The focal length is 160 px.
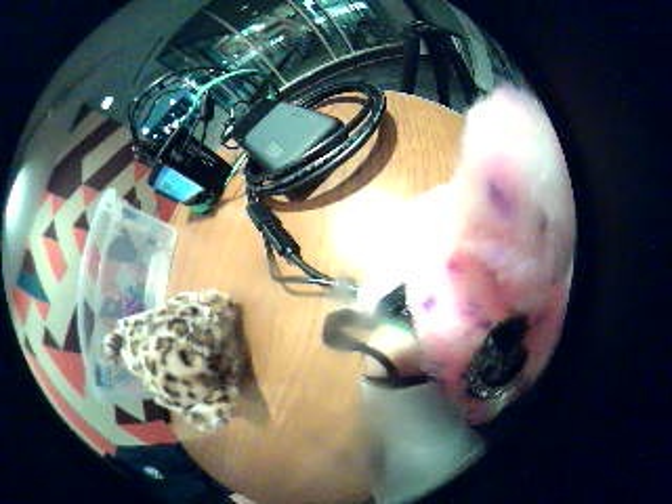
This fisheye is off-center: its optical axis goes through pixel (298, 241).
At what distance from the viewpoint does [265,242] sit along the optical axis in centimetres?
14.9

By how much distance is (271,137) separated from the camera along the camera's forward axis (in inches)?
6.35

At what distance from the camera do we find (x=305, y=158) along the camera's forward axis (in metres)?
0.122

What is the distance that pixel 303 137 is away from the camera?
13.8 cm

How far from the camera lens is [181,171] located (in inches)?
7.00

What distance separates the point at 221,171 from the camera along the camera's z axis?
22.9cm

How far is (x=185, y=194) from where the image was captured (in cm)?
22.4

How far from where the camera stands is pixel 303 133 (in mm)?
140

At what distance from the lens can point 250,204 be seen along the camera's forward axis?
157mm
